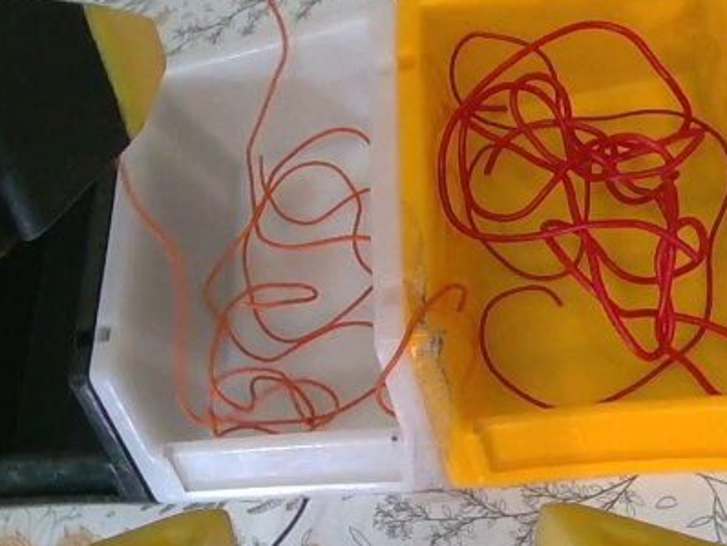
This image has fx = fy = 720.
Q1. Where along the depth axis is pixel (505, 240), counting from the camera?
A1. 254 mm

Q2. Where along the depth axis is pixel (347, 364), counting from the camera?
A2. 311 mm

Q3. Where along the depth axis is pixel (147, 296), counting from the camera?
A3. 283 mm

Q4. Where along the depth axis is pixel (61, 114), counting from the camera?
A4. 171 mm

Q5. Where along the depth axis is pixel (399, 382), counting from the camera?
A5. 228 mm

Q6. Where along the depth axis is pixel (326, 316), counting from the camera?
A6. 324 mm

